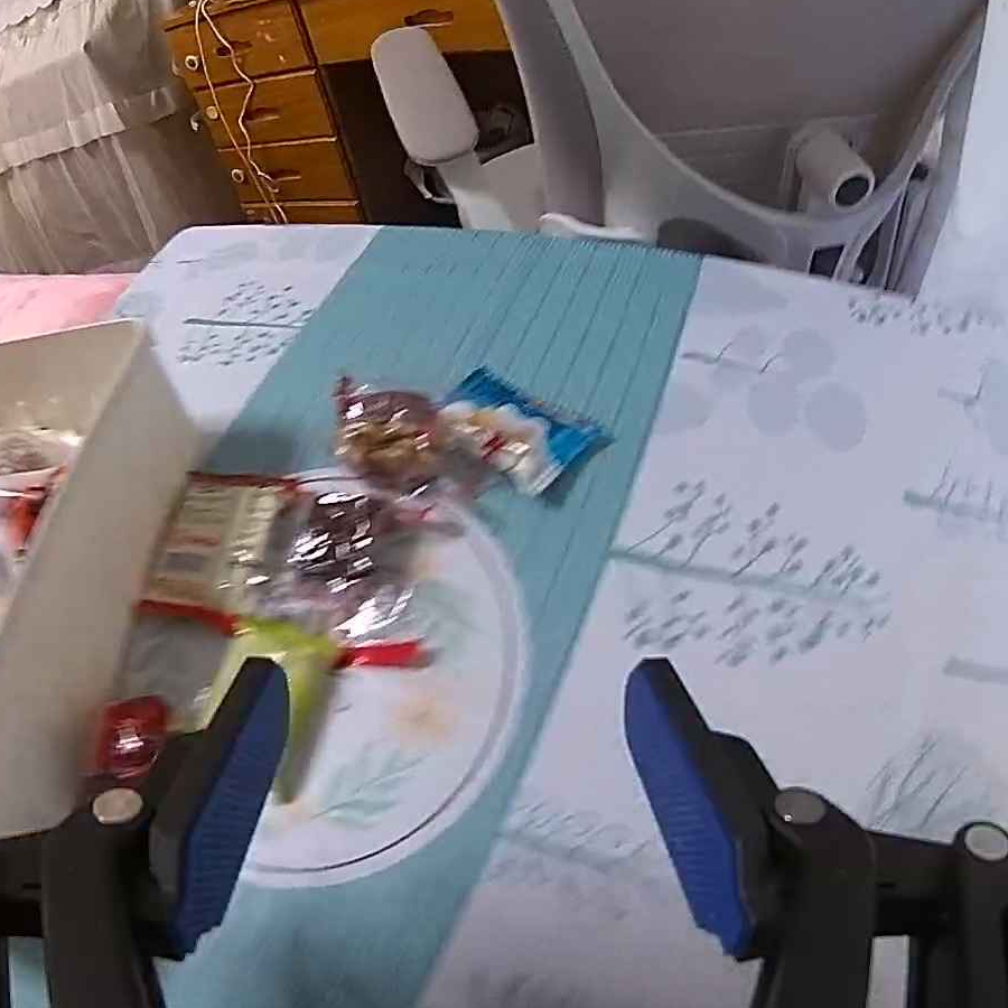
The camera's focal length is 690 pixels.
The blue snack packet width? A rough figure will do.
4 centimetres
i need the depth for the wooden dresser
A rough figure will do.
106 centimetres
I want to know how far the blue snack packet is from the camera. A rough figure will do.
32 centimetres
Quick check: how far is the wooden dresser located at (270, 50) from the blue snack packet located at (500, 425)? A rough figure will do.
114 centimetres
